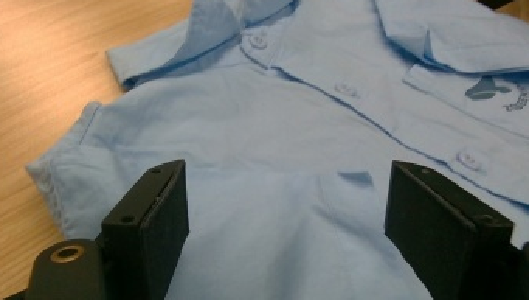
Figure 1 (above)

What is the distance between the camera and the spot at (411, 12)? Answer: 25.8 cm.
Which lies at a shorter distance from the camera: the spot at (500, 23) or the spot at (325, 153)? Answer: The spot at (325, 153).
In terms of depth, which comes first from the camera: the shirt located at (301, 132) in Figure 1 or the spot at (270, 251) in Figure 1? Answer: The spot at (270, 251) in Figure 1.
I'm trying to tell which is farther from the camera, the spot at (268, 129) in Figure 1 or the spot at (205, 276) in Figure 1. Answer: The spot at (268, 129) in Figure 1.
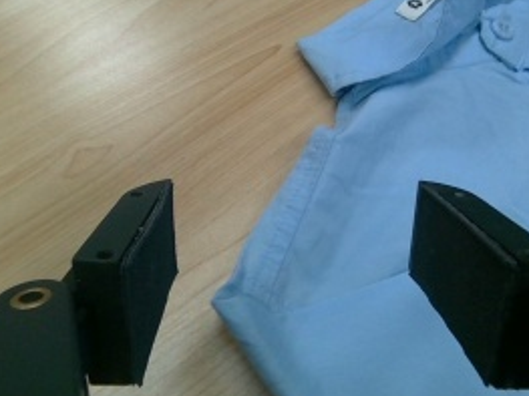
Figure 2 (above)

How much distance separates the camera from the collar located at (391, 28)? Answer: 19.8 cm.
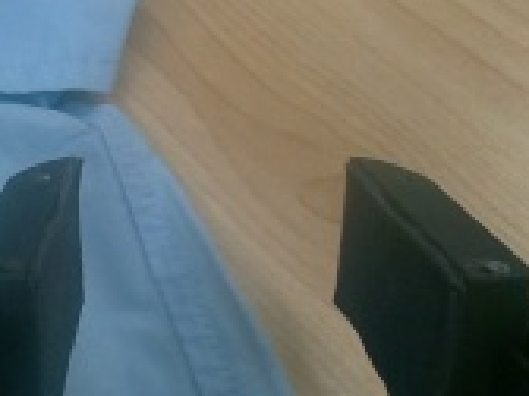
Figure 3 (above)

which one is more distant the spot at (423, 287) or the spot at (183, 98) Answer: The spot at (183, 98).
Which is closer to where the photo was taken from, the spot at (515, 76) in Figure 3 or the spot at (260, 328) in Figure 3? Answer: The spot at (260, 328) in Figure 3.
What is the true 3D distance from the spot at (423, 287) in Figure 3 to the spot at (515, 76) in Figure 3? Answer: 11.1 cm.
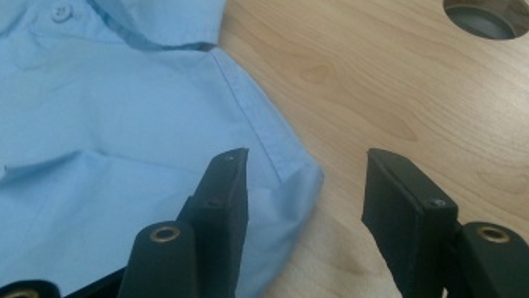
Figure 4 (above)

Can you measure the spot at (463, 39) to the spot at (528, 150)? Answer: 7.0 cm.
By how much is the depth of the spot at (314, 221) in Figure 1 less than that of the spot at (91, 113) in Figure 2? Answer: 3.3 cm.
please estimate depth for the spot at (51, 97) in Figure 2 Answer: 18.5 cm.
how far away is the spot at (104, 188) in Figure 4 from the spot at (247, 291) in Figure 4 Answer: 7.4 cm.
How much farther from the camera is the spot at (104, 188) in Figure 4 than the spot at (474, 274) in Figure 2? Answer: 6.4 cm.
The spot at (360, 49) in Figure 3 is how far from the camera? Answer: 17.1 cm.
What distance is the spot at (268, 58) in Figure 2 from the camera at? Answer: 19.9 cm.
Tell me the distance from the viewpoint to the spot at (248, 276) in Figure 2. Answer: 13.7 cm.
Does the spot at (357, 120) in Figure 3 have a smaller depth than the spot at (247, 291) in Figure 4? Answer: Nope.
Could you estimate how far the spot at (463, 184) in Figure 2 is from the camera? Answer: 16.0 cm.
